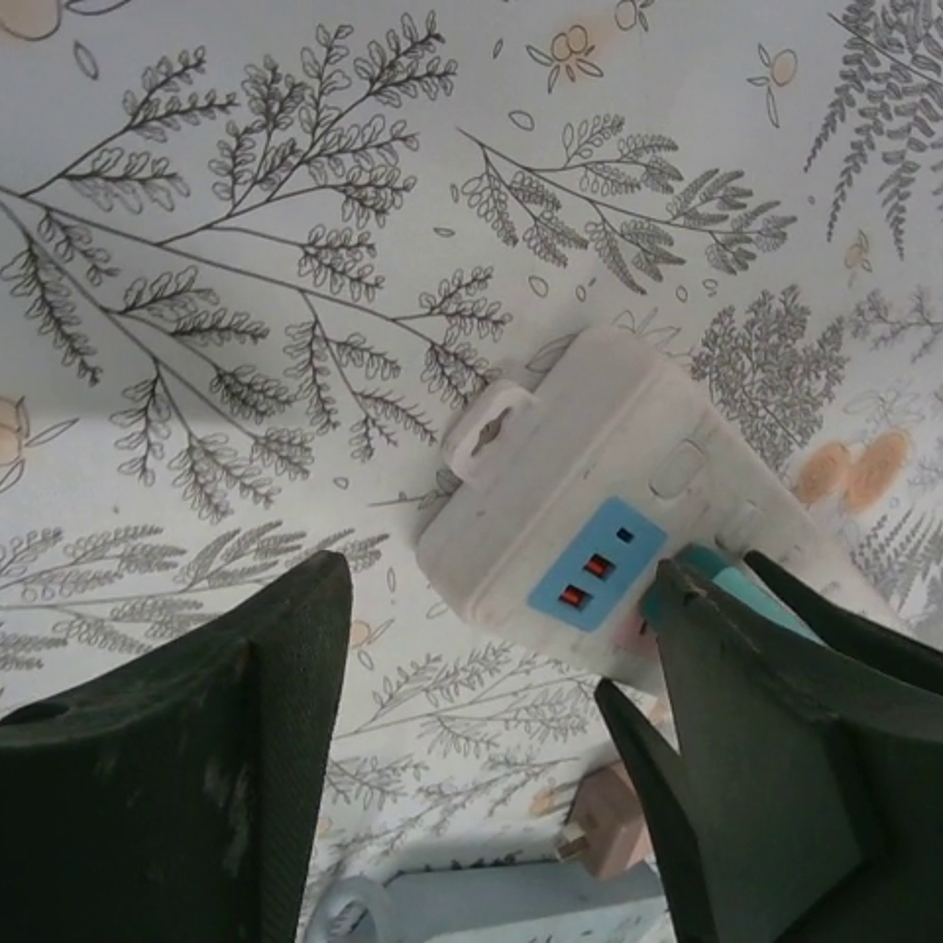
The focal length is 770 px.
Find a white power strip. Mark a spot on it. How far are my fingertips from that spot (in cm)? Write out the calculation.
Where the fingertips would meet: at (499, 570), depth ≈ 14.9 cm
White power strip: at (608, 470), depth ≈ 17.8 cm
Forward = object depth - fingertip depth = 17.8 - 14.9 = 2.9 cm
Right of the fingertips ≈ 2.5 cm
Down from the fingertips ≈ -1.9 cm
Total distance = √(forward² + right² + down²) = √(2.9² + 2.5² + (-1.9)²) = 4.3 cm
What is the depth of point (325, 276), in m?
0.151
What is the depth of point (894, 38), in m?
0.201
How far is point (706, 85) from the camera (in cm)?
17.6
